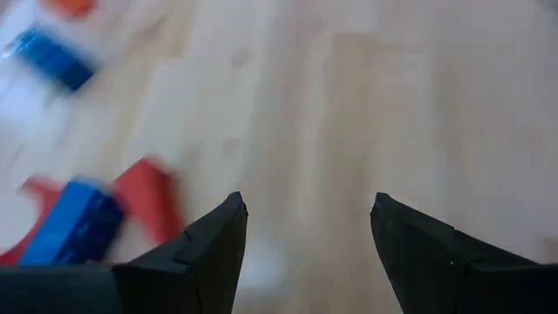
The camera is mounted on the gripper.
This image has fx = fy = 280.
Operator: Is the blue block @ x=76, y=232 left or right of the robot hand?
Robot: left
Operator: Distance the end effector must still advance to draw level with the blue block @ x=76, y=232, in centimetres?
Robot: 3.0 centimetres
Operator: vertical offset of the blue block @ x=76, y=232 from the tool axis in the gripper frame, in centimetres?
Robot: down 3.2 centimetres
